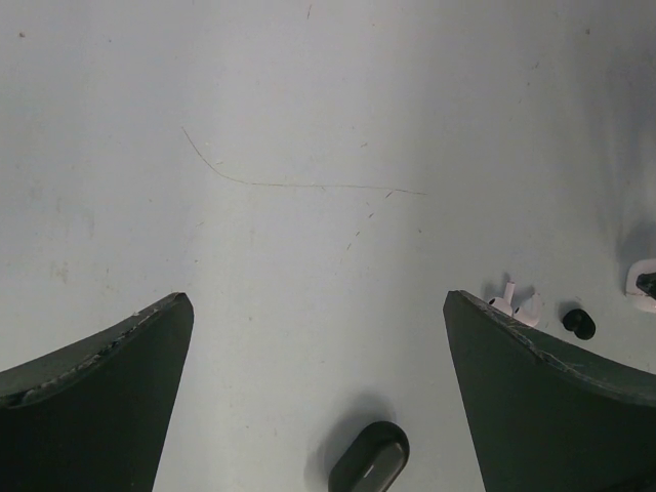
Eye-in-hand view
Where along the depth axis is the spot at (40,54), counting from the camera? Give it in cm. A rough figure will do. 23 cm
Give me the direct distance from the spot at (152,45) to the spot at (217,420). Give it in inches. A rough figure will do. 9 in
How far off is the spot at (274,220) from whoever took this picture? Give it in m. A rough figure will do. 0.28 m
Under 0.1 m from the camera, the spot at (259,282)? no
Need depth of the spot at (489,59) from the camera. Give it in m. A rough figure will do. 0.32 m
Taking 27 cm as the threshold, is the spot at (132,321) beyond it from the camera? no
